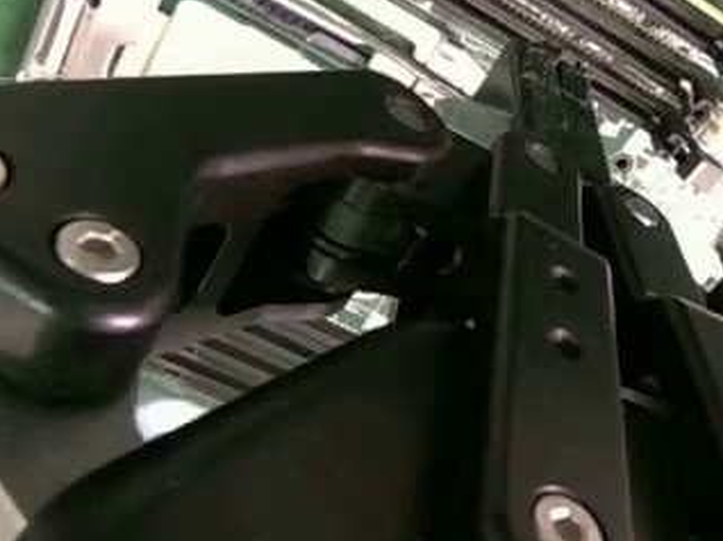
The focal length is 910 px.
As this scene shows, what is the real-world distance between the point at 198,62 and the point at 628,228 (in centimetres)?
10.0

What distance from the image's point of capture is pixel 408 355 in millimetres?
87

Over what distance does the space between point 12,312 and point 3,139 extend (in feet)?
0.06

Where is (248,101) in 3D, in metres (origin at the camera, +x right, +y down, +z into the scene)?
(-0.013, -0.019, 0.104)

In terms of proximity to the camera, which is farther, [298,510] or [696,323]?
[696,323]

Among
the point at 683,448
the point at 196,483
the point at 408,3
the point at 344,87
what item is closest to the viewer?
the point at 196,483

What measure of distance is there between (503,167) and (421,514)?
2.26 inches

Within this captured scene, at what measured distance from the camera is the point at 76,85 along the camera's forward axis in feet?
0.30

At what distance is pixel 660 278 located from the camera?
113mm

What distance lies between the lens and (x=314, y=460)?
73mm

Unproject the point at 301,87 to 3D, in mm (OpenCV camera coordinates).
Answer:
(-7, -22, 112)

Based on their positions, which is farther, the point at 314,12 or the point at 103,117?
the point at 314,12

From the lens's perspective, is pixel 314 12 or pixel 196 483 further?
pixel 314 12

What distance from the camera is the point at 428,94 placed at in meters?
0.19

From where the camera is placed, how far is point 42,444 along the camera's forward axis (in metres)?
0.07

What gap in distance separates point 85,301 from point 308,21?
0.12m

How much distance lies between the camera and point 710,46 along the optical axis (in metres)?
0.17

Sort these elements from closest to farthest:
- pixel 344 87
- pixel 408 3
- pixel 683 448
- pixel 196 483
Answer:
pixel 196 483
pixel 683 448
pixel 344 87
pixel 408 3

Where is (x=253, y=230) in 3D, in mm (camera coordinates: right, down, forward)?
(-12, -5, 104)

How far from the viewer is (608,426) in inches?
3.10

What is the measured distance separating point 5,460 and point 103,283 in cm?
1.5

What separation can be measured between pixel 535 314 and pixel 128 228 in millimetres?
39

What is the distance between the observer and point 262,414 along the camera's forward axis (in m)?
0.07
